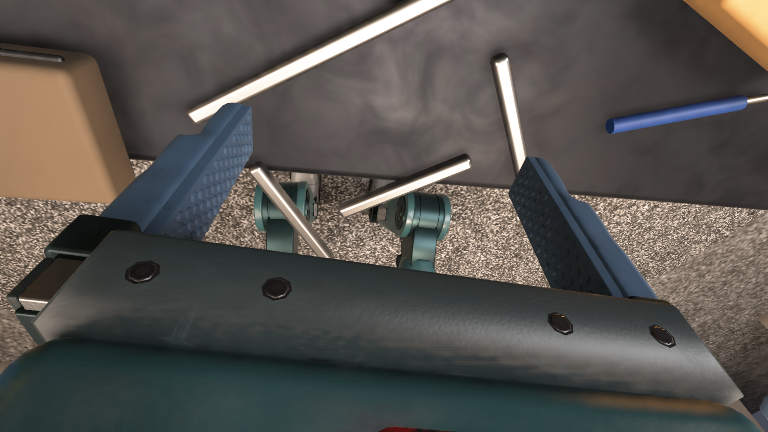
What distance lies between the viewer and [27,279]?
64 mm

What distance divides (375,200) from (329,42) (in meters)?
0.170

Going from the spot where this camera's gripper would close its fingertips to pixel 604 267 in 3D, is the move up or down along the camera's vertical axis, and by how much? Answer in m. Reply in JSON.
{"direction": "down", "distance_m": 0.041}

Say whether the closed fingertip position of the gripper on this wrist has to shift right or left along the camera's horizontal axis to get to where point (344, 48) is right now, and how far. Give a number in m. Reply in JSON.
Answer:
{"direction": "left", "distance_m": 0.036}

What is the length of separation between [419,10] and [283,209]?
24.1cm

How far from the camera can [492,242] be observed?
4.749 feet

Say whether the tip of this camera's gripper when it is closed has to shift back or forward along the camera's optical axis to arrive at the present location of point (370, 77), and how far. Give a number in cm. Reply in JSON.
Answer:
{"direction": "forward", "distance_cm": 18.7}

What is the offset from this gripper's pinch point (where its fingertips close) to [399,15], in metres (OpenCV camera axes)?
(0.010, -0.135, 0.142)

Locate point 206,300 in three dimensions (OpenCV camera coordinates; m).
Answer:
(-0.027, 0.013, 0.055)

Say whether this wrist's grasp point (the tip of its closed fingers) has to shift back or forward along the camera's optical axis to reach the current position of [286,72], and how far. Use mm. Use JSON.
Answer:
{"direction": "forward", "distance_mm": 162}

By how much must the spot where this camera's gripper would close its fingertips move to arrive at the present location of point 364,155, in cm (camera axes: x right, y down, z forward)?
(-2.4, -3.9, 23.9)

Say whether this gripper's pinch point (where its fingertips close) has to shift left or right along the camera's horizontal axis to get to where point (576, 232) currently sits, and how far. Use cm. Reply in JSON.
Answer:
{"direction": "right", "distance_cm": 5.8}

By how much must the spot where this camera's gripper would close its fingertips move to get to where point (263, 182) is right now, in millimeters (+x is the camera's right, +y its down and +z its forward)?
(-129, -9, 231)

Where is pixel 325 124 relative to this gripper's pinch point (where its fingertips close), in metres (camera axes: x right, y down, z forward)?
(-0.061, -0.065, 0.212)

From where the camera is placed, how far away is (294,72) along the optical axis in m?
0.313

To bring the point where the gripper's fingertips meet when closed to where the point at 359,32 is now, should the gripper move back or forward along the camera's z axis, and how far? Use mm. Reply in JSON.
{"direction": "forward", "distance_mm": 147}

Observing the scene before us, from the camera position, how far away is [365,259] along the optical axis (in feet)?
4.749

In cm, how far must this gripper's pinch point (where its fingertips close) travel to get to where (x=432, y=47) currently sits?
21.8

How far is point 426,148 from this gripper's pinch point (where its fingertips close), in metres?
0.248

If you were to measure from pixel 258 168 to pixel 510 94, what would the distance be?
258 mm
